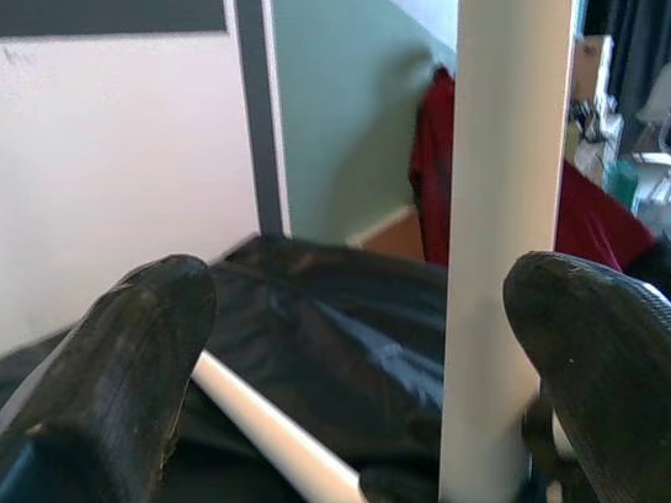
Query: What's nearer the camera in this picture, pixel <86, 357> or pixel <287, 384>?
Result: pixel <86, 357>
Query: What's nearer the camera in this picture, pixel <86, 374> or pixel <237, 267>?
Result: pixel <86, 374>
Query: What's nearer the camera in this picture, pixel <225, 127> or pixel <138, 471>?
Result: pixel <138, 471>
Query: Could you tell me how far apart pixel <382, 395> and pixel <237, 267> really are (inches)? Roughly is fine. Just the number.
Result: 17
